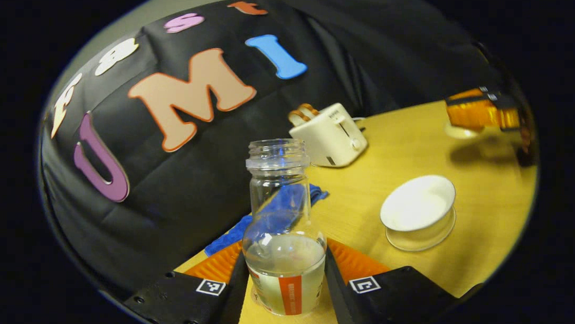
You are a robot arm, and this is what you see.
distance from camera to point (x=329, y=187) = 15.7 in
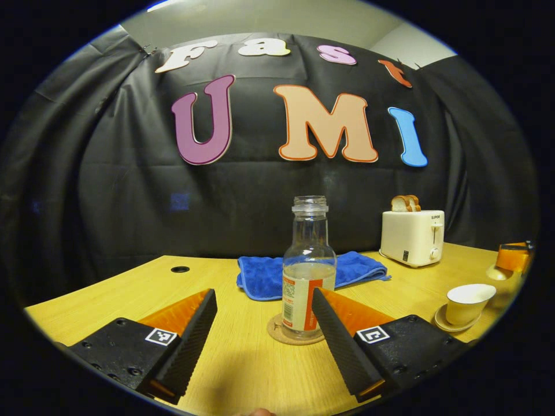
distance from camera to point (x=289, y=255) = 7.1 in
